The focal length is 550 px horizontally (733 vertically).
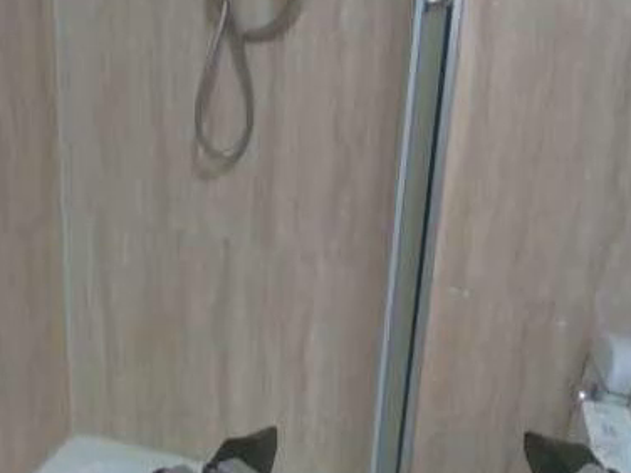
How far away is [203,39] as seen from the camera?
124.6 centimetres

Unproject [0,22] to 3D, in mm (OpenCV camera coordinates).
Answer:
(-605, -310, 1152)

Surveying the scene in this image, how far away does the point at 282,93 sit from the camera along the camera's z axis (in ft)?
4.049

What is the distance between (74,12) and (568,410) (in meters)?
1.312

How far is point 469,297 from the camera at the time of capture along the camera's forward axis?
1.234 meters

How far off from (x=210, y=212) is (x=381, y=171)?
16.02 inches

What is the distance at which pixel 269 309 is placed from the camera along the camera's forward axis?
1.331m

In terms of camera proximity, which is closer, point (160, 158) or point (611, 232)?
point (611, 232)

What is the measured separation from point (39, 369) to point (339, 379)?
2.311 ft

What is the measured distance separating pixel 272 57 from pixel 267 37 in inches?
1.29

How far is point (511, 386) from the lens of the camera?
1.250 m

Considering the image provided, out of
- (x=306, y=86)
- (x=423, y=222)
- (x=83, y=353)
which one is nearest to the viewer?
(x=423, y=222)

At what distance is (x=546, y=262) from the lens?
1.186 meters

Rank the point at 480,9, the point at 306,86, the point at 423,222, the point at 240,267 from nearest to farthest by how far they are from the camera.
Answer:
the point at 423,222, the point at 480,9, the point at 306,86, the point at 240,267

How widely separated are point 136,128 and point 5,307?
1.300 feet

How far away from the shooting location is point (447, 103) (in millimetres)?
803

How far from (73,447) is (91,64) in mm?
720

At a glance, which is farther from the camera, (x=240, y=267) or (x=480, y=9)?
(x=240, y=267)

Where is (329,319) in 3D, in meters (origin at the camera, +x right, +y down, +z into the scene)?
(0.037, 0.148, 1.305)

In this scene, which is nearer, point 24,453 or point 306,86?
point 306,86

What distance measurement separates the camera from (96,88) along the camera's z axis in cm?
131.2

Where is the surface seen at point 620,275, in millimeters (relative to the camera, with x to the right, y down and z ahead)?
(682, 65, 1160)

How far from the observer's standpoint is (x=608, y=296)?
117.2 cm
